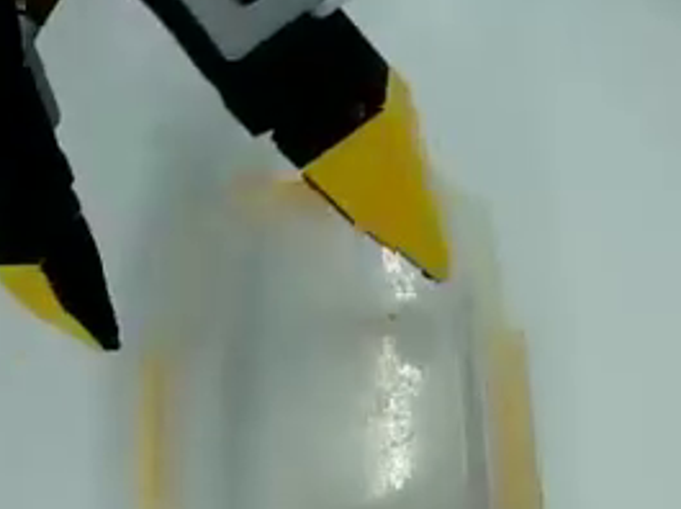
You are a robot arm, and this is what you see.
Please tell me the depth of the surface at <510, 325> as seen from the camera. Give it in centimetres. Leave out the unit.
22.4
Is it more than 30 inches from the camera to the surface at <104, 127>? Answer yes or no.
No.
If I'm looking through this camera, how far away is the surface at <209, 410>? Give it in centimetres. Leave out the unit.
22.4
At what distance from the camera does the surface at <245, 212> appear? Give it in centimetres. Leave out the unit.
26.8
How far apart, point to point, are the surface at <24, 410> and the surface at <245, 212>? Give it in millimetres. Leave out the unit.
154
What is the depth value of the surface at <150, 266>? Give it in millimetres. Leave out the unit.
262
